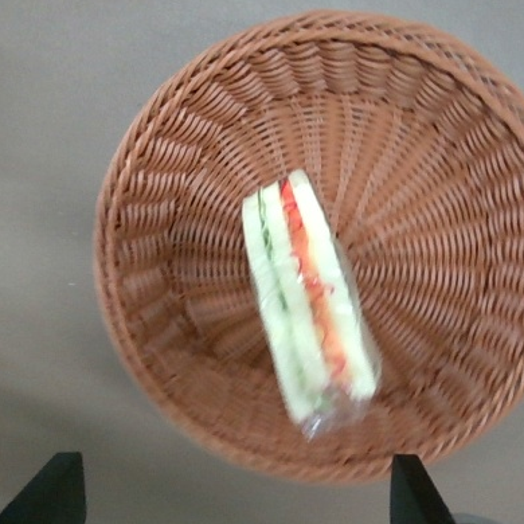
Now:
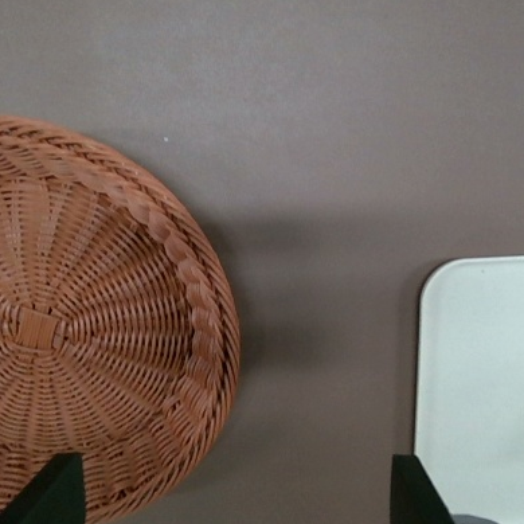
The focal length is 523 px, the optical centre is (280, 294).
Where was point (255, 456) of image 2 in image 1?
[478, 463]
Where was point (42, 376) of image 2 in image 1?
hidden
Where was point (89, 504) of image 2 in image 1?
[319, 460]
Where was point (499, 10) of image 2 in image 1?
out of view
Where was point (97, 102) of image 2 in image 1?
[483, 44]
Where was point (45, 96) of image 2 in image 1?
[432, 21]
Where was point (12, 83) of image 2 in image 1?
out of view
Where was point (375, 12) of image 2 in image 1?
out of view
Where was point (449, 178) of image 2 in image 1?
out of view
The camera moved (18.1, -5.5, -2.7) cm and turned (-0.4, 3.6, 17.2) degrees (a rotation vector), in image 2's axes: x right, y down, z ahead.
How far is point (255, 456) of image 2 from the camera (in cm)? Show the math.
Same point in image 1: (478, 463)
Lens distortion: small
Corrected for the turn = (478, 463) rotated by (0.4, -3.6, -17.2) degrees = (481, 396)
Parallax in x = 481 − 255 = 226 px
Pixels from centre = 481 − 280 = 201 px
Depth = (focal length × move right − pixels from centre × move ahead) / parallax = (523 × 18.1 − 201 × (-2.7)) / 226 = (9466.3 − (-542.7)) / 226 = 10009 / 226 = 44.3 cm
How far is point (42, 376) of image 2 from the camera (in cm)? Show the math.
Same point in image 1: hidden, so can't triangulate
Depth by eye ≈ 39.6 cm
